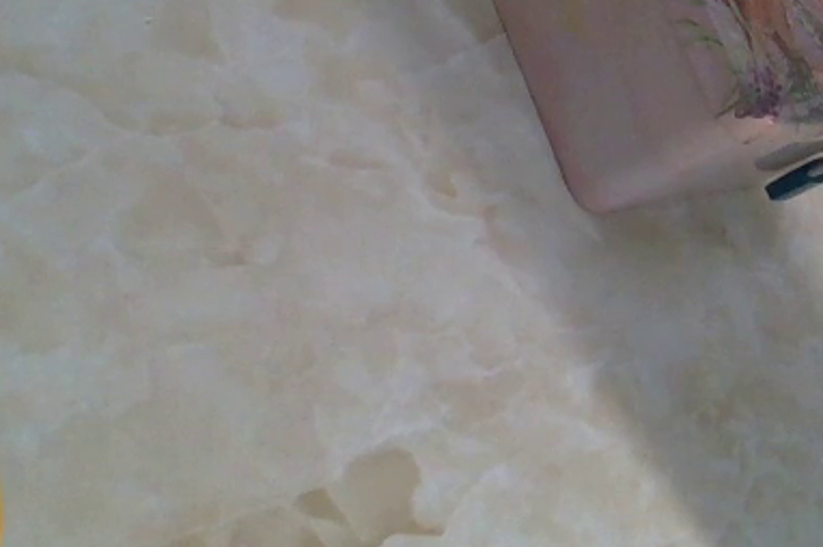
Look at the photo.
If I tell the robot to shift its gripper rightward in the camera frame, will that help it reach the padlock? yes
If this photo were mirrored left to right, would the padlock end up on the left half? yes
